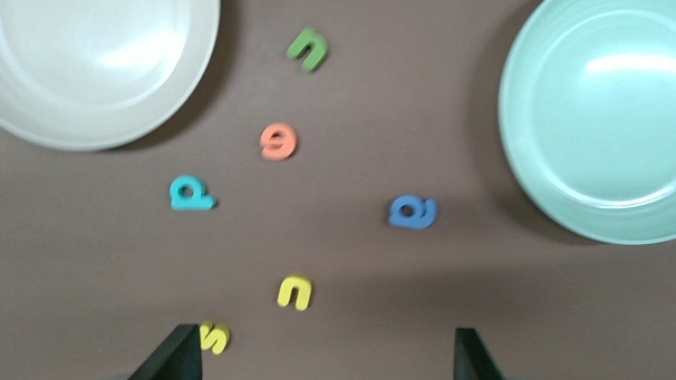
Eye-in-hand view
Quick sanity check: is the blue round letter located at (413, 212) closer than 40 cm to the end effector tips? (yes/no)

Yes

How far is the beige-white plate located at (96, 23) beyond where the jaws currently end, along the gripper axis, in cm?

17.0 cm

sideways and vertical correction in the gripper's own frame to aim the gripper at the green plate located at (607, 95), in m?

Right by 0.196 m and up by 0.104 m

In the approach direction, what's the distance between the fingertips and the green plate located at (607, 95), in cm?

16.5 cm

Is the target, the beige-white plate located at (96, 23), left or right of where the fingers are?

Left

